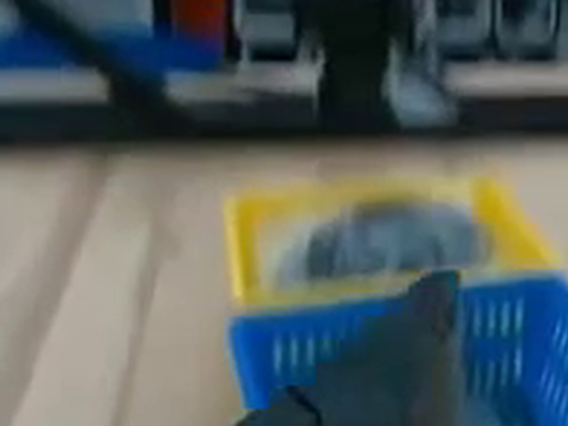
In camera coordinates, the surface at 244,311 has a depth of 16.3 in.
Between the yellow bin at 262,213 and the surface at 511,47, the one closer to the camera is the yellow bin at 262,213.
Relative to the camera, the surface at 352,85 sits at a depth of 28.8 in.
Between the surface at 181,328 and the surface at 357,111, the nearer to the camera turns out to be the surface at 181,328.
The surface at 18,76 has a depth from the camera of 32.3 in.
